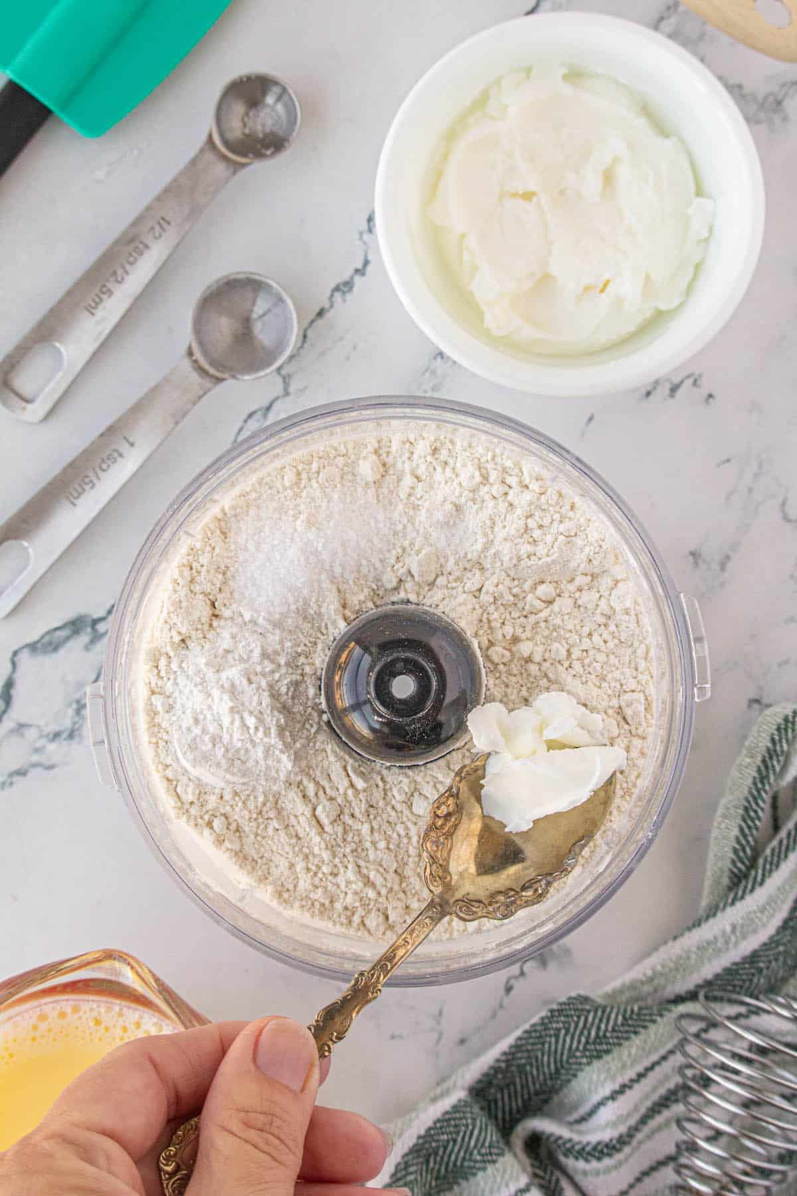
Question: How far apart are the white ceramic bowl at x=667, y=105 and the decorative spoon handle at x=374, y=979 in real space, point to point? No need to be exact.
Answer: 0.24 metres

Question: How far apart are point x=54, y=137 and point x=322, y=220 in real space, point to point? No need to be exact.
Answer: 0.08 metres

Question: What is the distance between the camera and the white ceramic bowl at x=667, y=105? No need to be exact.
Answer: 0.38 metres

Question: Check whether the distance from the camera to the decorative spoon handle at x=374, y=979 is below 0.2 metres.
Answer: no

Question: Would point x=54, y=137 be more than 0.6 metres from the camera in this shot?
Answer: no

